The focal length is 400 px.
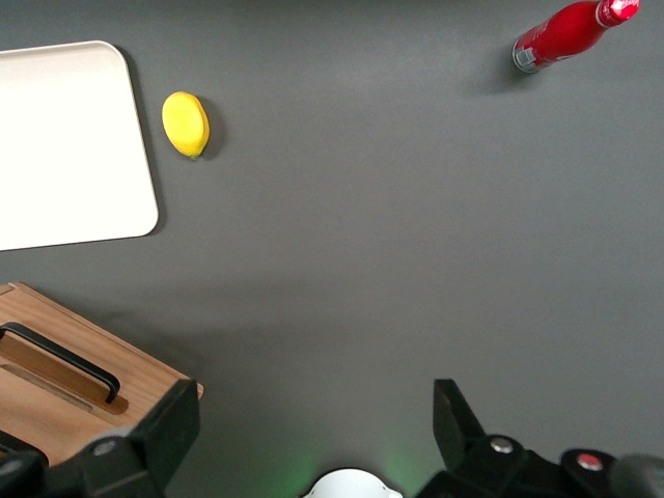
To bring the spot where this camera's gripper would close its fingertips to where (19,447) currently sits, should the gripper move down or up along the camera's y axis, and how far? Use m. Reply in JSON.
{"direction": "down", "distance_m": 0.139}

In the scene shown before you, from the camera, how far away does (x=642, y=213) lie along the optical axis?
0.594 metres

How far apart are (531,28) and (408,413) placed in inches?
24.10

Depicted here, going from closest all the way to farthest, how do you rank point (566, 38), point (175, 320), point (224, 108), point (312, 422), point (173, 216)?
point (566, 38), point (224, 108), point (173, 216), point (175, 320), point (312, 422)

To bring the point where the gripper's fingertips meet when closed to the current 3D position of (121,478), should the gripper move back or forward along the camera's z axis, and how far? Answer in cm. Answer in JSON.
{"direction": "back", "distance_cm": 7.0}

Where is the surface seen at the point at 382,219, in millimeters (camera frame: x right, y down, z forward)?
(67, -44, 597)

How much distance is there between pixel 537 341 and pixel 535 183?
0.257 meters

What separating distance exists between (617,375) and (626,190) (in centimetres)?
30.9

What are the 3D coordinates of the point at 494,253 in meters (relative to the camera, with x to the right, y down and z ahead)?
(0.240, 0.007, 0.610)

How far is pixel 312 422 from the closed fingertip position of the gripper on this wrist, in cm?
58.2

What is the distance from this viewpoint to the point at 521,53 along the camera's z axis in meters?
0.515

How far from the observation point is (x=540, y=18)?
0.532 meters

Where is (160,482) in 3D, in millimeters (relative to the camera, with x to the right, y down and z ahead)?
(-51, 67, 114)

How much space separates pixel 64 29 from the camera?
0.536 m

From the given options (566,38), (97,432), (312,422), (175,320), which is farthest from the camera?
(312,422)

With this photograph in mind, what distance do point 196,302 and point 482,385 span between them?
19.22 inches

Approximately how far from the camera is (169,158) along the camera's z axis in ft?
1.892

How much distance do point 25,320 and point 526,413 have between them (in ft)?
2.607

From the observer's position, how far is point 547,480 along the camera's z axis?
0.091 meters

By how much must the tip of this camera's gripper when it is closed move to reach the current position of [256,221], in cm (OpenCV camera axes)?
(-11.0, -9.5, 44.4)

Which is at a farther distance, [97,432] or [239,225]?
[239,225]

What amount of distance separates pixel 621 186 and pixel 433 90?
0.316 meters

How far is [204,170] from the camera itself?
58.1cm

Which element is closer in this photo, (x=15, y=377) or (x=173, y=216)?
(x=15, y=377)

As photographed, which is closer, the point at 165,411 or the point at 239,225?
the point at 165,411

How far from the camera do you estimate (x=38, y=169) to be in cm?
57.9

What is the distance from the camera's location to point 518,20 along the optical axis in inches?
20.98
